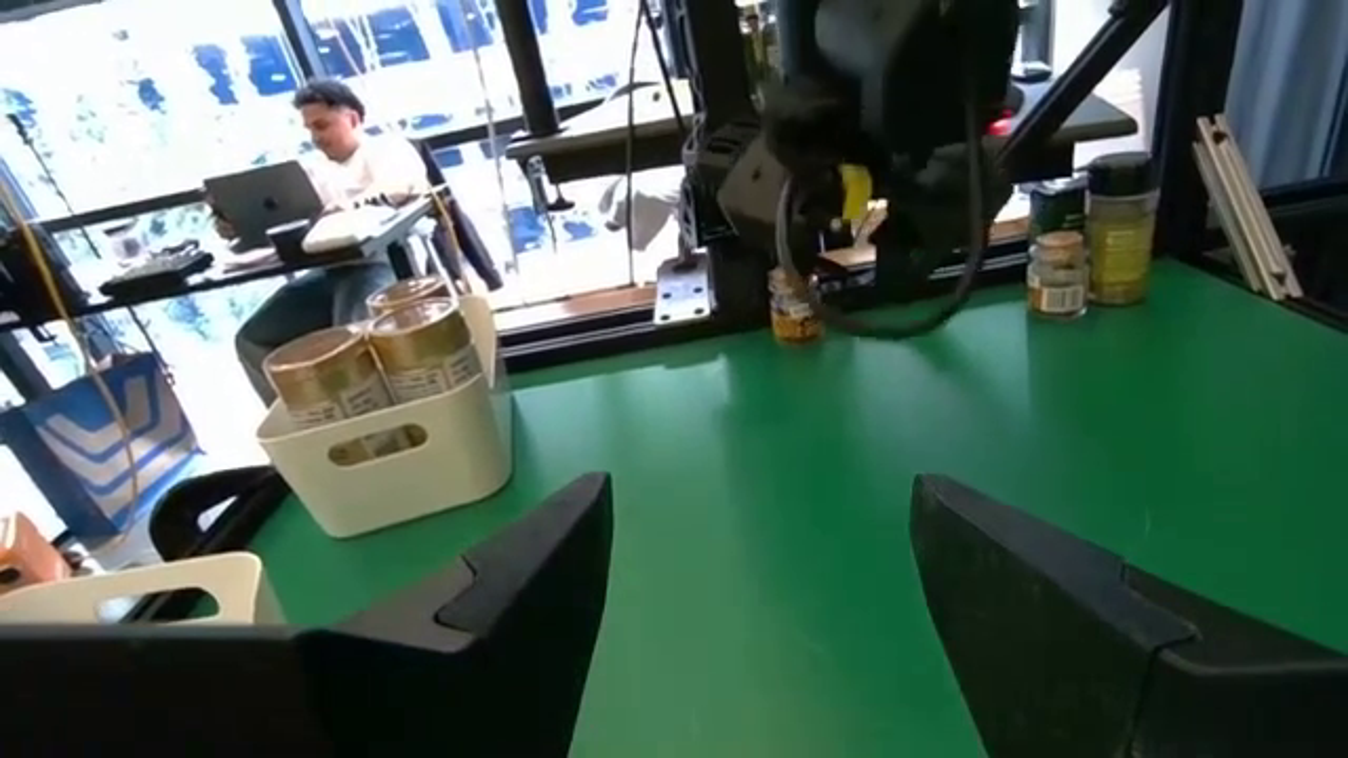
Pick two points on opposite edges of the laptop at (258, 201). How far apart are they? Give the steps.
Physical size ≈ 27.7 cm
Edges: (225, 218), (308, 177)
Size in the image = √((308 − 225)² + (218 − 177)²) = 93 px
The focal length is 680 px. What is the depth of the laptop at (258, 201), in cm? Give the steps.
Distance = focal length × physical size / size in the image = 680 × 27.7 / 93 = 202.5 cm
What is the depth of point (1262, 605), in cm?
26.8
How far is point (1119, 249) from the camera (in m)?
0.489
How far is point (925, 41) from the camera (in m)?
0.255
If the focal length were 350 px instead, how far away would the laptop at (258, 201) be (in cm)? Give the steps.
Distance = focal length × physical size / size in the image = 350 × 27.7 / 93 = 104.2 cm
